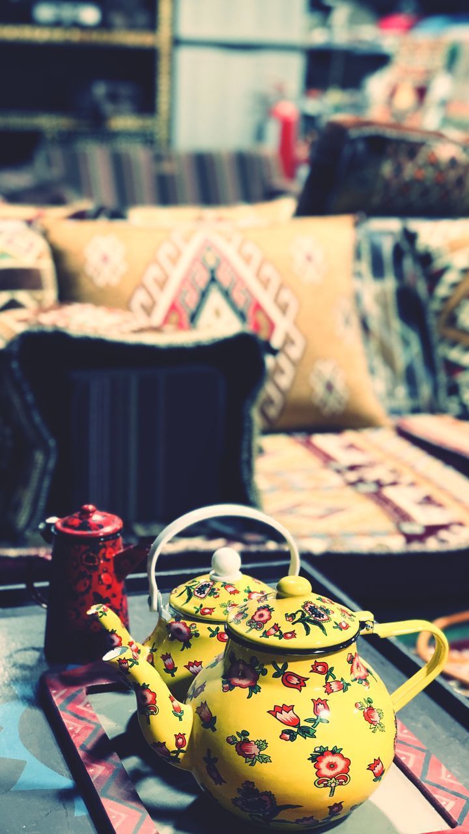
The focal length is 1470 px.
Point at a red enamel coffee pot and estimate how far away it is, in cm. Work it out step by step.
Position in the image: (85, 580)
Edge pixels: (70, 662), (95, 507)
Size in pixels = √((95 − 70)² + (662 − 507)²) = 157 px
Real size ≈ 16.5 cm
Distance = focal length × real size / size in pixels = 1470 × 16.5 / 157 = 154.5 cm
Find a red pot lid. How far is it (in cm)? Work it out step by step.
Position in the image: (89, 523)
Edge pixels: (54, 524), (122, 522)
Size in pixels = √((122 − 54)² + (524 − 522)²) = 68 px
Real size ≈ 7.1 cm
Distance = focal length × real size / size in pixels = 1470 × 7.1 / 68 = 153.5 cm
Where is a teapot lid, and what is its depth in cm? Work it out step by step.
Position in the image: (294, 619)
Edge pixels: (228, 618), (359, 623)
Size in pixels = √((359 − 228)² + (623 − 618)²) = 131 px
Real size ≈ 11.3 cm
Distance = focal length × real size / size in pixels = 1470 × 11.3 / 131 = 126.8 cm
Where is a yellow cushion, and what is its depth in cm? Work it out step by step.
Position in the image: (245, 295)
Edge pixels: (55, 220), (365, 360)
Size in pixels = √((365 − 55)² + (360 − 220)²) = 340 px
Real size ≈ 58.9 cm
Distance = focal length × real size / size in pixels = 1470 × 58.9 / 340 = 254.7 cm
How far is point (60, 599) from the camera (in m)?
1.54
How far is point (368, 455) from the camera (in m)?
2.50
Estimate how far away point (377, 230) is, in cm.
284.6
